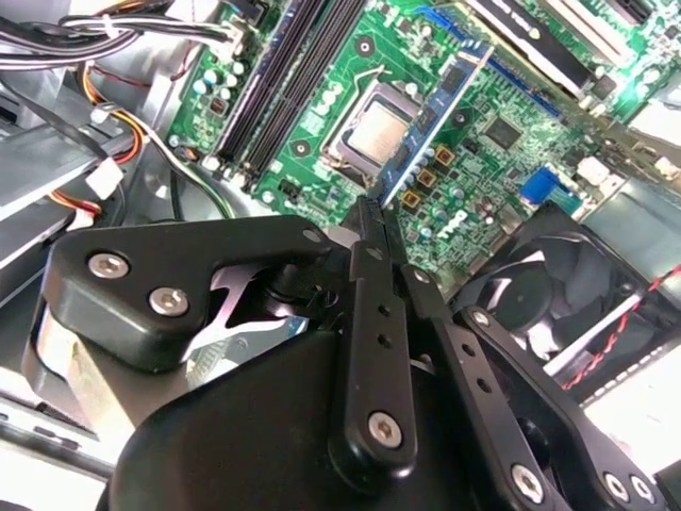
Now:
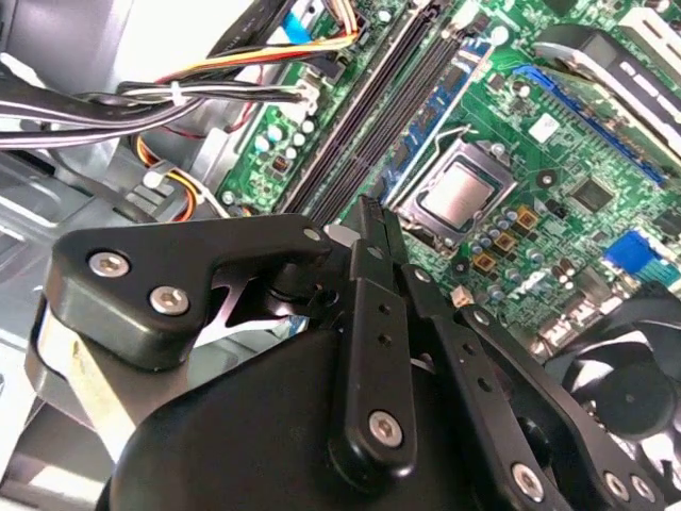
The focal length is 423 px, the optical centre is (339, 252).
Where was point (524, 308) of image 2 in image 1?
[453, 247]
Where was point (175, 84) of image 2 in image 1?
[106, 16]
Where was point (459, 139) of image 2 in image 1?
[375, 80]
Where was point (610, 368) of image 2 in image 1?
[510, 280]
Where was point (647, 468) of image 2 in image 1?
[530, 354]
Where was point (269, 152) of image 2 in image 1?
[208, 96]
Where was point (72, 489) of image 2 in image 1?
[22, 387]
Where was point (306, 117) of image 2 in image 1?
[235, 58]
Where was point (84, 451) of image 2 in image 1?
hidden
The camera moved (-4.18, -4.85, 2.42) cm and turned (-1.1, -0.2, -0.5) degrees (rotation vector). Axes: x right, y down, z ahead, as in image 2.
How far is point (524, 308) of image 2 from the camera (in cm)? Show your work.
Same point in image 1: (453, 247)
Lens distortion: small
With the camera's turn undone = (453, 247) rotated by (1.1, 0.2, 0.5) degrees = (455, 240)
Shift in x = 455 - 524 = -69 px
Pixels from centre = 455 - 339 = 116 px
Depth = (focal length × move right - pixels from centre × move ahead) / shift = (423 × (-4.18) - 116 × 2.42) / (-69) = (-1768.14 - 280.72) / (-69) = -2048.86 / (-69) = 29.7 cm
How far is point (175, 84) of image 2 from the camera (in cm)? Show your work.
Same point in image 1: (106, 16)
Lens distortion: small
With the camera's turn undone = (106, 16) rotated by (1.1, 0.2, 0.5) degrees = (107, 4)
Shift in y = 4 - 84 = -80 px
Pixels from centre = 4 - 252 = -248 px
Depth = (focal length × move down - pixels from centre × move ahead) / shift = (423 × (-4.85) - (-248) × 2.42) / (-80) = (-2051.55 - (-600.16)) / (-80) = -1451.39 / (-80) = 18.1 cm
